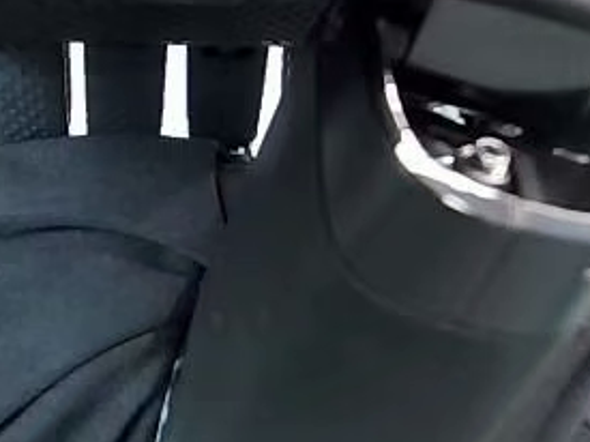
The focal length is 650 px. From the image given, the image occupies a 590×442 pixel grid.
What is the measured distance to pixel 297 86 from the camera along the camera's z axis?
0.233 ft

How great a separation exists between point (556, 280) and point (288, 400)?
3.1 cm

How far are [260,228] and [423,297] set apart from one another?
1.9cm

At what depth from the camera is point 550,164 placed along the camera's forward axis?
0.070 meters

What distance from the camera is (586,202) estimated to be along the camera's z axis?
68 mm

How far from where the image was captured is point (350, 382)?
7.4 centimetres

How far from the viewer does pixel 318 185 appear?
68 millimetres

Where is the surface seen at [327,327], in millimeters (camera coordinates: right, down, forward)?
(3, 11, 71)

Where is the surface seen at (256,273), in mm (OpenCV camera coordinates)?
(-5, 6, 76)

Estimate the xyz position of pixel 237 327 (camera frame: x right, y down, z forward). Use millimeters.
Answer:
(-7, 12, 78)

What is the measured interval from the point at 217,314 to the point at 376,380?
0.068 feet

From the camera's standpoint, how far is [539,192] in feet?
0.220

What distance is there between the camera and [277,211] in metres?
0.073

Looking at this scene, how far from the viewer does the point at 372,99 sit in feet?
0.207

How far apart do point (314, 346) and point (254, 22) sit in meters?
0.037

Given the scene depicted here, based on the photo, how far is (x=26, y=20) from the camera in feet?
0.241
